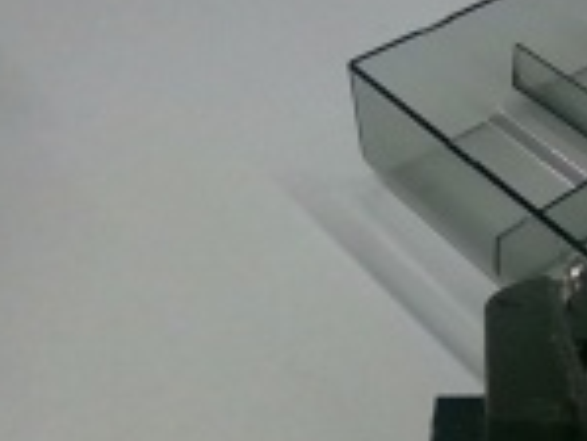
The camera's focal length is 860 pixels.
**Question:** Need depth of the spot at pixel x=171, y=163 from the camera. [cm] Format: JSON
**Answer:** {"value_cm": 28.6}

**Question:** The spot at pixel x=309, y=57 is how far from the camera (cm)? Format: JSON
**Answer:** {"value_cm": 31.7}

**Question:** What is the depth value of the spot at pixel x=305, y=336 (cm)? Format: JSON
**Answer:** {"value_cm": 22.9}

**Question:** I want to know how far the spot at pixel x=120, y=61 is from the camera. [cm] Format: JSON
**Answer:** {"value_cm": 32.9}

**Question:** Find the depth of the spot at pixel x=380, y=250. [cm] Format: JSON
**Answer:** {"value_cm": 24.7}

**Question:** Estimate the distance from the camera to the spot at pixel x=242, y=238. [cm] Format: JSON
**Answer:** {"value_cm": 25.8}

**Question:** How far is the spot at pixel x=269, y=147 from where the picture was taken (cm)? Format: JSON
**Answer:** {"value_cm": 28.5}

